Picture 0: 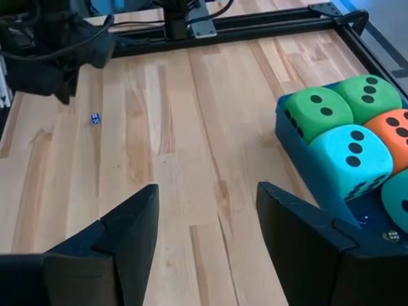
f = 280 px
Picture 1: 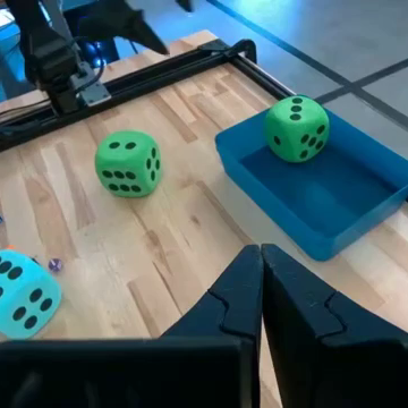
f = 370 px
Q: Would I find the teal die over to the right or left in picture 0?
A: Right.
